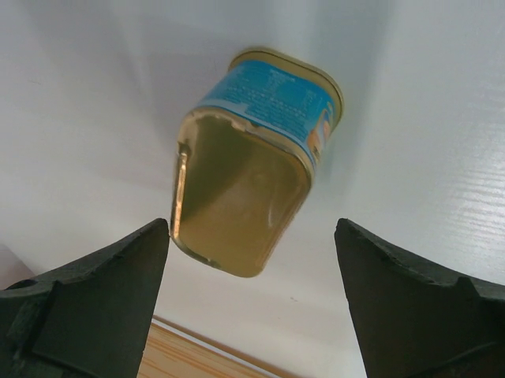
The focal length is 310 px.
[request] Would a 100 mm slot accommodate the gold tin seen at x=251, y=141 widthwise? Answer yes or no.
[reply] Yes.
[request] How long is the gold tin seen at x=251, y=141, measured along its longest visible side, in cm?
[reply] 10.8 cm.
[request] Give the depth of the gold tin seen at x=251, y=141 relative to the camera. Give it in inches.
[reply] 4.0 in.
